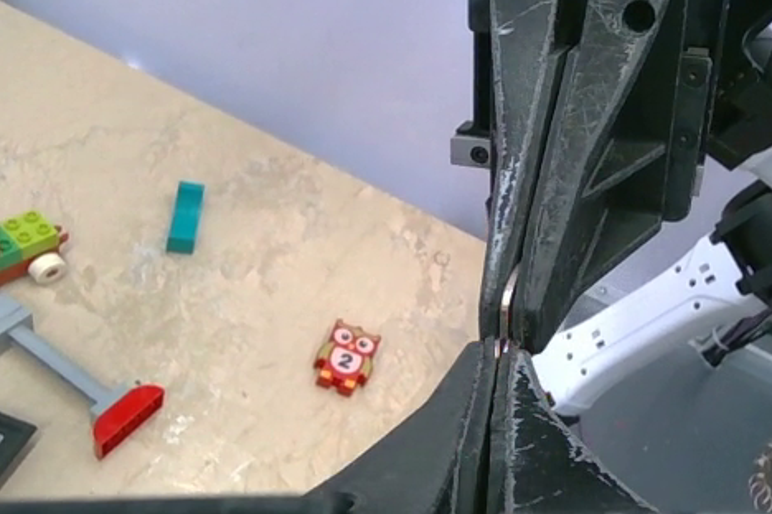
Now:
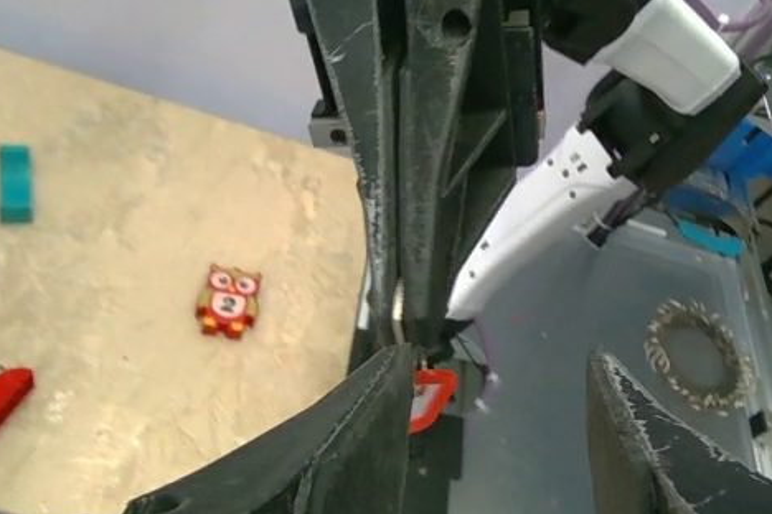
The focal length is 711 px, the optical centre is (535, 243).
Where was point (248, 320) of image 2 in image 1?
[360, 379]
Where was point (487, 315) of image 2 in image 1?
[592, 415]
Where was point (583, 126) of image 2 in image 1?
[716, 236]
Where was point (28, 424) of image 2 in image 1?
[149, 441]
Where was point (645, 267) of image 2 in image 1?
[760, 396]
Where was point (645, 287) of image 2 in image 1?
[757, 417]
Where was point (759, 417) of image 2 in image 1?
out of view
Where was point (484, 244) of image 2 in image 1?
[603, 344]
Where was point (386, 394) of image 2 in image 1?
on the gripper
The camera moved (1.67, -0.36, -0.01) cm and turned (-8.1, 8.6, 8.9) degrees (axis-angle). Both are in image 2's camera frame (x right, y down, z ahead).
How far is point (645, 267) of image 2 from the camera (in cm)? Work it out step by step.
In image 1: (760, 396)
Lens distortion: small
Without the rotation = (760, 396) rotated by (8.1, -8.6, -8.9) degrees = (657, 263)
Shift in x = 657 - 645 = 12 px
Pixels from centre = 657 - 535 = 122 px
Depth = (focal length * move right - pixels from centre * move ahead) / shift = (711 * 1.67 - 122 * (-0.01)) / 12 = (1187.37 - (-1.22)) / 12 = 1188.59 / 12 = 99.0 cm
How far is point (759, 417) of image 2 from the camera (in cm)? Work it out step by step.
In image 1: out of view, so can't triangulate
Estimated depth: about 90.7 cm
